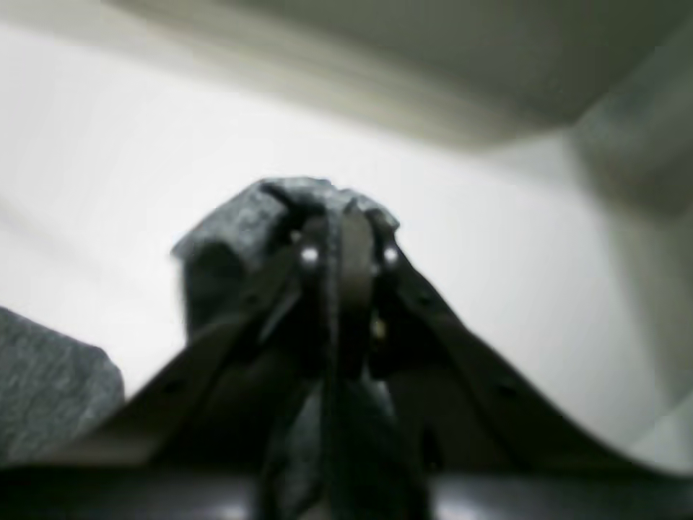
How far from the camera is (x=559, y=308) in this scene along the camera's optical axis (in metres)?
0.379

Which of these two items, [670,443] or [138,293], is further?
[670,443]

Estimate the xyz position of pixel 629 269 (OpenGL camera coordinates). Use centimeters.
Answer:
(32.1, -1.1, -44.8)

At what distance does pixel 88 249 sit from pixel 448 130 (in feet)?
1.213

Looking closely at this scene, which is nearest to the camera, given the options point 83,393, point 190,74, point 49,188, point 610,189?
point 83,393

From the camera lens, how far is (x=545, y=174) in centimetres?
47.2

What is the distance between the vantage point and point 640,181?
549mm

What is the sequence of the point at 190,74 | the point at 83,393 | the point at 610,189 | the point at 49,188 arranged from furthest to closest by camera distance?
1. the point at 610,189
2. the point at 190,74
3. the point at 49,188
4. the point at 83,393

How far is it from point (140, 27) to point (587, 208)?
0.513 m

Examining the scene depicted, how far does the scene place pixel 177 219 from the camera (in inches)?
11.03

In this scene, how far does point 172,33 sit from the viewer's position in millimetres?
362

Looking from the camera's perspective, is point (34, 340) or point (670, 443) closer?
point (34, 340)

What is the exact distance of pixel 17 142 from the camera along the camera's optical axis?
0.868 feet

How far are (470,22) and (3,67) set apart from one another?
0.424 meters

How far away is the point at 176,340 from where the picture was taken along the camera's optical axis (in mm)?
242

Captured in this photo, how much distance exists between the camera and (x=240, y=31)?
15.54 inches

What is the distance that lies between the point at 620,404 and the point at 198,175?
0.412m

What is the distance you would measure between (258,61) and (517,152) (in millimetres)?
312

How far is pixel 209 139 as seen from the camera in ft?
1.062

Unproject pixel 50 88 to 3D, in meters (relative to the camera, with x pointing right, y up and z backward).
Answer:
(-0.226, 0.131, -0.293)

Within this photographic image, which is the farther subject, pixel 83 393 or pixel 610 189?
pixel 610 189

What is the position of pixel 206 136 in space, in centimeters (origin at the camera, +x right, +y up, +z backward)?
(-11.6, 10.2, -32.3)

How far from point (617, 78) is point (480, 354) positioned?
55.9 centimetres
